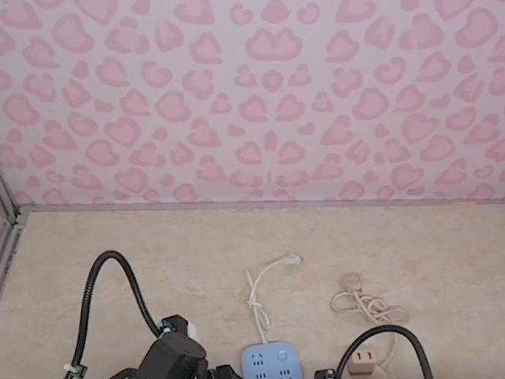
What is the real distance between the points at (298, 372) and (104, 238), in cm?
52.8
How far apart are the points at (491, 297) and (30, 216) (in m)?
0.996
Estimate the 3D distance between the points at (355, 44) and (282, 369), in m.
0.592
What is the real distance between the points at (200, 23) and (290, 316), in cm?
55.5
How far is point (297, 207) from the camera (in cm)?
123.1
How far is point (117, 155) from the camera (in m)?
1.161
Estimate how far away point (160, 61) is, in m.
1.007
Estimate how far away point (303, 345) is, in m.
1.007
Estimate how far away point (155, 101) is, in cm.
107.0
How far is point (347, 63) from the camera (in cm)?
100.7
